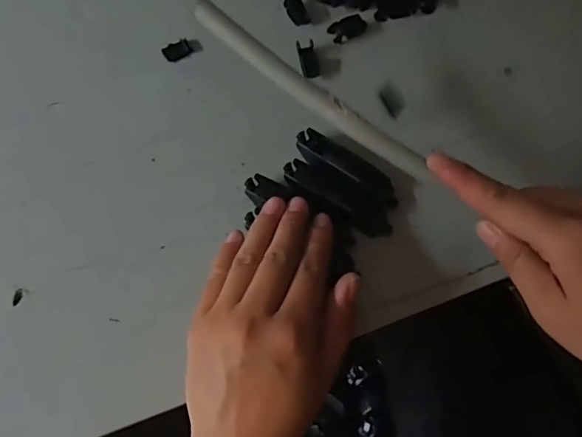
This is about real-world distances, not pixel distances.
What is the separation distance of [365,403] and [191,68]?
361 mm

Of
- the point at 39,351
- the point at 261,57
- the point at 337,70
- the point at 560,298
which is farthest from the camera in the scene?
the point at 337,70

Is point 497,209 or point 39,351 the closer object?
point 497,209

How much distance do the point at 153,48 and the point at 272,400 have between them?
0.26 metres

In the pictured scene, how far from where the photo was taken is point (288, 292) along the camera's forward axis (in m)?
0.25

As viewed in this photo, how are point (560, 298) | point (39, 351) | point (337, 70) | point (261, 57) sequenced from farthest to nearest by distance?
point (337, 70)
point (39, 351)
point (261, 57)
point (560, 298)

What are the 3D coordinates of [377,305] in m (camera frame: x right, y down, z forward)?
(0.053, 0.053, 0.307)

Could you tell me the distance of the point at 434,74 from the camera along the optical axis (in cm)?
36.4

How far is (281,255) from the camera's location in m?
0.26

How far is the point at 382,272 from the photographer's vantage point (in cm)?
31.3

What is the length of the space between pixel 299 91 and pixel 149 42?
0.15 metres

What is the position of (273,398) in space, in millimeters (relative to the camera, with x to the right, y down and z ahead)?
(-9, 89, 245)

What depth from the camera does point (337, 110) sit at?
26.9 centimetres

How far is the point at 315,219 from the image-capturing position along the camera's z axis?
292mm

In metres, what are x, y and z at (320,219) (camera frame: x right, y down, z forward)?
(0.017, 0.001, 0.291)

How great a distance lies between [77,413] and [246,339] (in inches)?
5.16

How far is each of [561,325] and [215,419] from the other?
17.6cm

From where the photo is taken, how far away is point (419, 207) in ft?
1.07

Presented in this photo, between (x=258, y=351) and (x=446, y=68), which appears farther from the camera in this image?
(x=446, y=68)

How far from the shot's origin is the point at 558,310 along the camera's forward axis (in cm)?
23.4

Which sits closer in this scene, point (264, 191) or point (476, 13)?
point (264, 191)

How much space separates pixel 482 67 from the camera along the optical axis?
1.191 feet

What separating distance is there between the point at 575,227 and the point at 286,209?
14.8 cm
